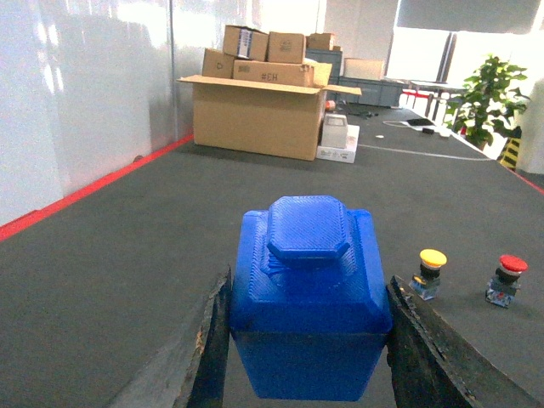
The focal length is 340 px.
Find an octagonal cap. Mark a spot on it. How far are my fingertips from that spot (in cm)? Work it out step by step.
Where the fingertips would meet: pixel (310, 289), depth: about 10.0 cm
Octagonal cap: pixel (307, 224), depth: about 8.7 cm
Forward = object depth - fingertip depth = 8.7 - 10.0 = -1.3 cm
Right of the fingertips: about -0.2 cm
Down from the fingertips: about -1.9 cm
Total distance = sqrt(forward^2 + right^2 + down^2) = sqrt((-1.3)^2 + (-0.2)^2 + (-1.9)^2) = 2.3 cm
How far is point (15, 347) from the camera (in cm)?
42.1
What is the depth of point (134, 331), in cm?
45.6
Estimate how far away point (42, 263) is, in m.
0.579
